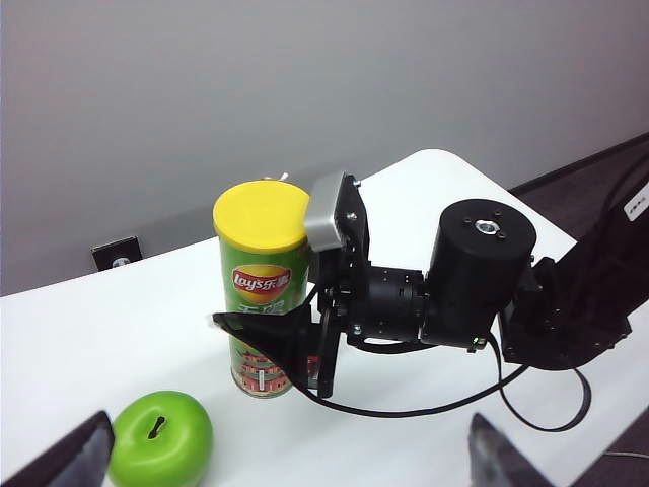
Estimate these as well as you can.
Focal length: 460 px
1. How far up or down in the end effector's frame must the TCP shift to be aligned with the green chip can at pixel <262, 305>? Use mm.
Down by 118 mm
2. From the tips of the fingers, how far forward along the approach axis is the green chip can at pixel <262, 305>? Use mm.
Approximately 201 mm
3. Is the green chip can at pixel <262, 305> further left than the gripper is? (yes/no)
Yes
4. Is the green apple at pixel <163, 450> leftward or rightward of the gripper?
Left
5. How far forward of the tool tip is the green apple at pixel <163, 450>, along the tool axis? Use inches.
Approximately 6.1 in
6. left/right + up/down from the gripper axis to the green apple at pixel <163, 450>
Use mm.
Left by 115 mm / down by 213 mm
